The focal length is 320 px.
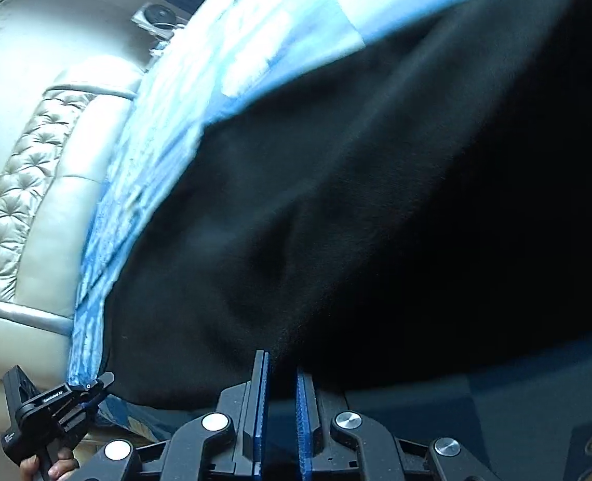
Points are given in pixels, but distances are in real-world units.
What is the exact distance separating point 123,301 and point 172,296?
13.5cm

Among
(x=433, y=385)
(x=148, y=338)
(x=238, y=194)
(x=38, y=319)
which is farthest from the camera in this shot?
(x=38, y=319)

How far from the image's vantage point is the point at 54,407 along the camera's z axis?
0.229 meters

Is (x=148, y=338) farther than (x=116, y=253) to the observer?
No

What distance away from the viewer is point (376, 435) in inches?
2.71

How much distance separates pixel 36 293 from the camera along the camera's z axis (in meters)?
0.822

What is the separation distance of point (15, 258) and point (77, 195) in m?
0.363

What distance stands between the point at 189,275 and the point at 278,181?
0.097 metres

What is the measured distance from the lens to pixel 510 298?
0.300ft

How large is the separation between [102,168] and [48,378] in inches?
34.96

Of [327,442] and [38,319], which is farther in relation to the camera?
[38,319]

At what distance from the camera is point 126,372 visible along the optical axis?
0.275 m

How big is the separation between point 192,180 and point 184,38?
1.170 meters

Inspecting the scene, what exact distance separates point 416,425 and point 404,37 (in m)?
0.181

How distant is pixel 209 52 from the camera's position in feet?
1.726

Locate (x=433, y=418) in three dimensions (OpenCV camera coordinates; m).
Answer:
(0.053, 0.065, 0.098)

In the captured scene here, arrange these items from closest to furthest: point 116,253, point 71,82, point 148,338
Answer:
point 148,338
point 116,253
point 71,82

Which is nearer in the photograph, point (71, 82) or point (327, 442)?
point (327, 442)

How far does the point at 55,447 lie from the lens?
0.669 ft

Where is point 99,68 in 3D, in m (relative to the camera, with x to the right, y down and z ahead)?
(-1.096, -1.037, 1.378)

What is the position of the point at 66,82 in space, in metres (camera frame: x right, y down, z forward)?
(-1.212, -0.910, 1.235)

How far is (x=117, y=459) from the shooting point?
0.177 feet

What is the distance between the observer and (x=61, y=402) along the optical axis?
0.237 m
